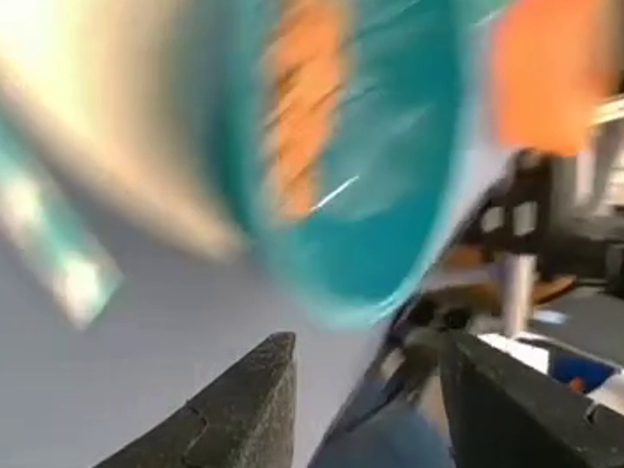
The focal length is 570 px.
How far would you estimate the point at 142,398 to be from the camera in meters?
0.201

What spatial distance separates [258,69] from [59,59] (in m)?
0.055

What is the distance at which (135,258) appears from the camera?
0.612 ft

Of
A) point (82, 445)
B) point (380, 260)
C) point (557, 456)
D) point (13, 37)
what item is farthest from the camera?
point (380, 260)

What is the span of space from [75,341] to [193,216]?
58 mm

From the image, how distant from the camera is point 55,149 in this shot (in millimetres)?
157

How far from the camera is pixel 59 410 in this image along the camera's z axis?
17.4 centimetres

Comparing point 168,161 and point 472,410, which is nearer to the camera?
point 472,410

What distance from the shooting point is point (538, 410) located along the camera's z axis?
0.069 meters

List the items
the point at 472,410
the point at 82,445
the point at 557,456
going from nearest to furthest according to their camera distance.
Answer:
the point at 557,456
the point at 472,410
the point at 82,445

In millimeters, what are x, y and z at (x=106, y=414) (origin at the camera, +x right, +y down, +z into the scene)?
(-69, 60, 189)

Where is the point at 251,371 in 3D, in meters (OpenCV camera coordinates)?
(-0.009, 0.020, 0.084)

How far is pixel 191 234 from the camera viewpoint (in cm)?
20.5

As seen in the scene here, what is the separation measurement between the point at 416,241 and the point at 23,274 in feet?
0.480

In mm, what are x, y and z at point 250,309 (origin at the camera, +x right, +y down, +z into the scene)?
(-26, 32, 239)

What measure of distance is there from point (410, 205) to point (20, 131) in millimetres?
153

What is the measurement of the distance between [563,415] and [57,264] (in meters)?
0.142

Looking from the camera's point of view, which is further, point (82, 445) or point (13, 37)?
point (82, 445)

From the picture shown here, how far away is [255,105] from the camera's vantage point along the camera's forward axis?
5.80 inches

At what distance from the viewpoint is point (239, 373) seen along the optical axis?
8.3cm

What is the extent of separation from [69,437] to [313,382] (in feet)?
0.449

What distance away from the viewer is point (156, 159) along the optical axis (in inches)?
7.33

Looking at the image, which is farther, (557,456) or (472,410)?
(472,410)
